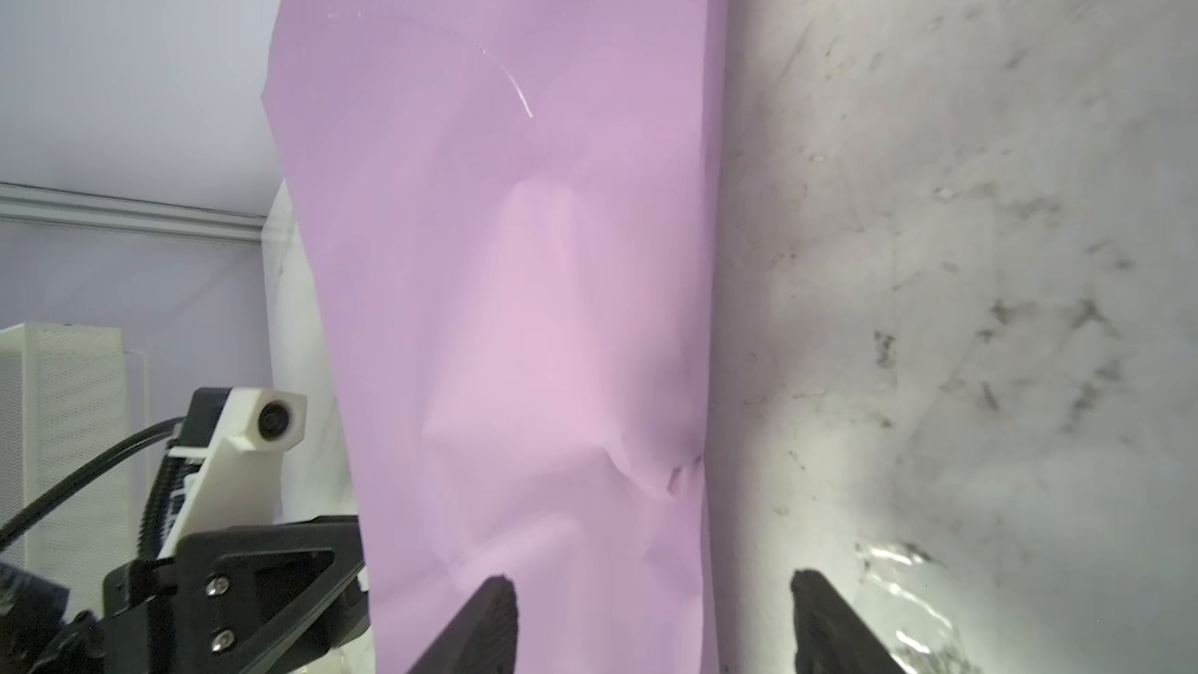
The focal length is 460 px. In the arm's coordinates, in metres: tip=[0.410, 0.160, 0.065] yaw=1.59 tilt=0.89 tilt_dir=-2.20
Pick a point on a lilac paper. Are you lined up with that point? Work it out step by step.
Lilac paper: at (494, 88)
Where the gripper would land if lowered vertically: (759, 530)
Offset right in the picture ≈ -0.067 m
Offset up in the picture ≈ 0.123 m
Picture right, in the arm's axes = (cos(yaw), sin(yaw)) = (cos(1.59), sin(1.59)) = (-0.019, 1.000)
Picture up, in the arm's axes = (-sin(yaw), cos(yaw)) = (-1.000, -0.019)
Move = offset right · picture right + offset up · picture up = -0.067 · (-0.019, 1.000) + 0.123 · (-1.000, -0.019) = (-0.122, -0.069) m
Goal = tip + move = (0.410, 0.160) + (-0.122, -0.069) = (0.288, 0.091) m
Distance to move = √((-0.122)² + (-0.069)²) = 0.140 m
Lined up (within 0.02 m)? 0.140 ≥ 0.02, so no
